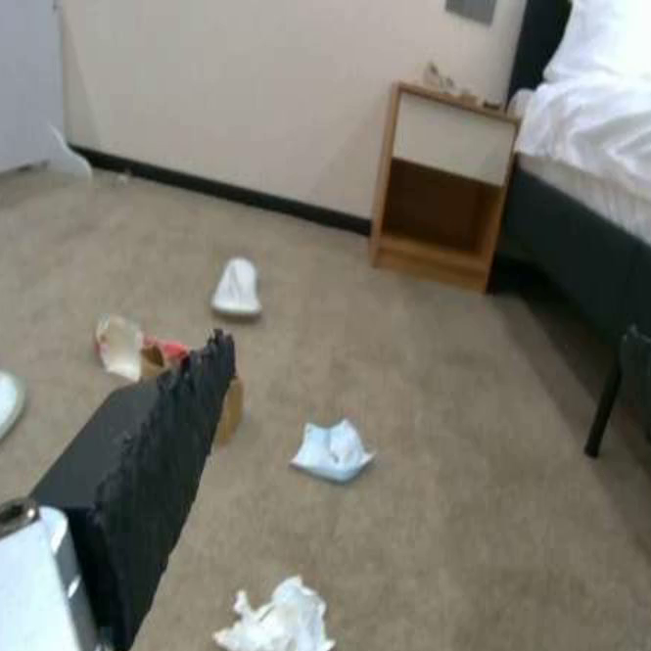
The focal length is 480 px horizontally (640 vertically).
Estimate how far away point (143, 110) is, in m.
1.687
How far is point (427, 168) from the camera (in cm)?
158.3
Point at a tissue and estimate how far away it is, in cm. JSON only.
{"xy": [279, 621], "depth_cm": 51.7}
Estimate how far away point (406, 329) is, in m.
1.251
